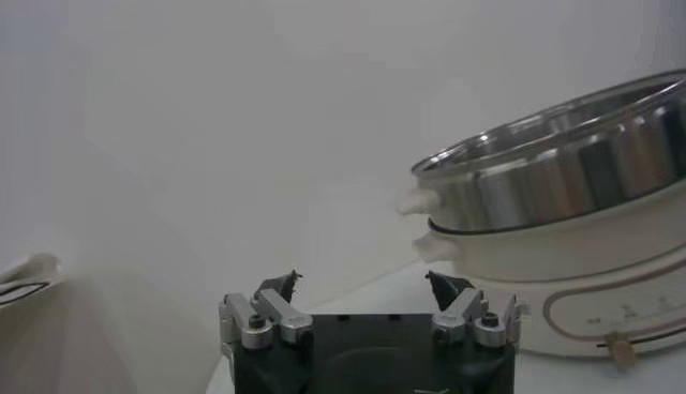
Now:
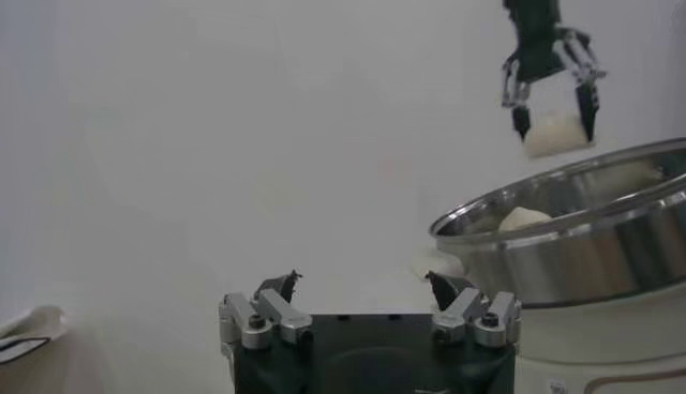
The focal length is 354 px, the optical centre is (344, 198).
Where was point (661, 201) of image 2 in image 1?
[621, 126]
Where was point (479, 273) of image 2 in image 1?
[455, 205]
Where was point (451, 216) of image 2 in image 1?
[433, 160]
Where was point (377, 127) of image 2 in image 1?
[364, 77]
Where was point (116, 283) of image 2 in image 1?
[109, 232]
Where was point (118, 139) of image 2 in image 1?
[101, 89]
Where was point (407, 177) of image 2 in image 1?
[393, 127]
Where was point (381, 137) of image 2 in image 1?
[367, 87]
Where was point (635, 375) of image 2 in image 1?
[588, 286]
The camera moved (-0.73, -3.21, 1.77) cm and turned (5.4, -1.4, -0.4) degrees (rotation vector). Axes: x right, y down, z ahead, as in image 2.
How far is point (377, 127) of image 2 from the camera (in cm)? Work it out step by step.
Same point in image 1: (364, 77)
Lens distortion: small
With the camera's turn undone = (364, 77) rotated by (-5.4, 1.4, 0.4) degrees = (373, 113)
Disparity in y = 113 − 127 = -14 px
Pixels from centre = 113 − 198 = -85 px
Depth = (focal length × move down − pixels from centre × move ahead) ÷ disparity = (354 × (-3.21) − (-85) × 1.77) ÷ (-14) = (-1136.34 − (-150.45)) ÷ (-14) = -985.89 ÷ (-14) = 70.4 cm
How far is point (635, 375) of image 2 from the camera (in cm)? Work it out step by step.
Same point in image 1: (588, 286)
Lens distortion: small
With the camera's turn undone = (588, 286) rotated by (-5.4, 1.4, 0.4) degrees = (608, 326)
Disparity in y = 326 − 375 = -49 px
Pixels from centre = 326 − 198 = 128 px
Depth = (focal length × move down − pixels from centre × move ahead) ÷ disparity = (354 × (-3.21) − 128 × 1.77) ÷ (-49) = (-1136.34 − 226.56) ÷ (-49) = -1362.9 ÷ (-49) = 27.8 cm
